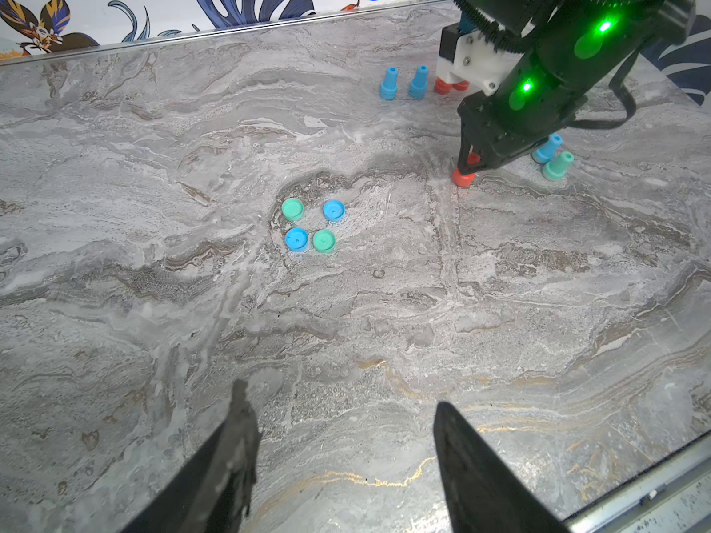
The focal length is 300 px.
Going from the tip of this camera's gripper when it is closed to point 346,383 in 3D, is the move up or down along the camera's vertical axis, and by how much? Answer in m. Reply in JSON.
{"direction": "down", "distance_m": 0.060}

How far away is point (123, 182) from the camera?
356 mm

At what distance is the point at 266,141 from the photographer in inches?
15.77

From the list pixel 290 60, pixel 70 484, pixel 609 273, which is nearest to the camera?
pixel 70 484

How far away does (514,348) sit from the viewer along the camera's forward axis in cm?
32.5

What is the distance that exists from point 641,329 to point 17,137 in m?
0.791

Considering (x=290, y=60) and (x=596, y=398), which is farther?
(x=290, y=60)

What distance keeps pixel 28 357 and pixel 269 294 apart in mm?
227

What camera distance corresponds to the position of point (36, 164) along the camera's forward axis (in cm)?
35.4

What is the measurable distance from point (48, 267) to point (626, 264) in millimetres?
662

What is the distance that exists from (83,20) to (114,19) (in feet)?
0.140

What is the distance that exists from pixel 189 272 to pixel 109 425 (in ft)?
0.469

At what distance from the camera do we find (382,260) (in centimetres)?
34.9

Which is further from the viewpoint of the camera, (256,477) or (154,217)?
(154,217)

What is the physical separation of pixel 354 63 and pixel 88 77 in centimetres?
40.3

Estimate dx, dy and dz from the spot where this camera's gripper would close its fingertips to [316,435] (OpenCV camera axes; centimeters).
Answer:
(-3.3, 9.7, 18.0)

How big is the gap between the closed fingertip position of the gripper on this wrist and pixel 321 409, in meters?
0.206

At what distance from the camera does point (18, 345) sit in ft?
0.915

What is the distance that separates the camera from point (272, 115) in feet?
1.377

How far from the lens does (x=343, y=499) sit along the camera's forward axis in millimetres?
263

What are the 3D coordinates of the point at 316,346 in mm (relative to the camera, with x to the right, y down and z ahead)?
(-40, 75, 306)

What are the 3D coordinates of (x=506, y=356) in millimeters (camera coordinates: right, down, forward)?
(156, 86, 321)

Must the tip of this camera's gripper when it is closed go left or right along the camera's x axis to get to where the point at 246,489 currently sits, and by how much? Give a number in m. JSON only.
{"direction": "left", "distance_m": 0.028}

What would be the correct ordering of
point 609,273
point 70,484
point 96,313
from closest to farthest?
point 70,484 < point 96,313 < point 609,273

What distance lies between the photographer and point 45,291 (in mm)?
300

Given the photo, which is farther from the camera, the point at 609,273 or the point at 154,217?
the point at 609,273

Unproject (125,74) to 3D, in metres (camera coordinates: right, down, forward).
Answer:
(-0.348, -0.271, 0.426)
